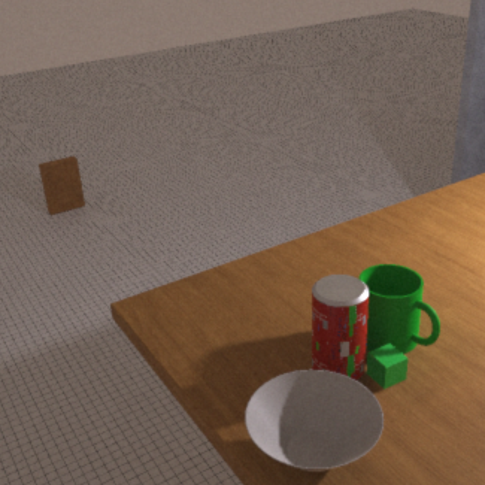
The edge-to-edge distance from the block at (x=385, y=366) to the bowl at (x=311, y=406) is 0.064 m.
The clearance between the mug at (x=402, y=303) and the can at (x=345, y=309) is 0.023 m.
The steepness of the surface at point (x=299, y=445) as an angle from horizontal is 1 degree.
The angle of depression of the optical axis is 29 degrees.
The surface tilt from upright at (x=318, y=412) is 41 degrees.
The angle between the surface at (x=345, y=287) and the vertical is 90 degrees.
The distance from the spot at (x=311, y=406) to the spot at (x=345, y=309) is 0.115 m.
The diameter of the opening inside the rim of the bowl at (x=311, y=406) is 0.141 m.
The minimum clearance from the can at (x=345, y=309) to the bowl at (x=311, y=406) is 0.036 m.
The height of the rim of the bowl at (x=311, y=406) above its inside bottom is 0.050 m.
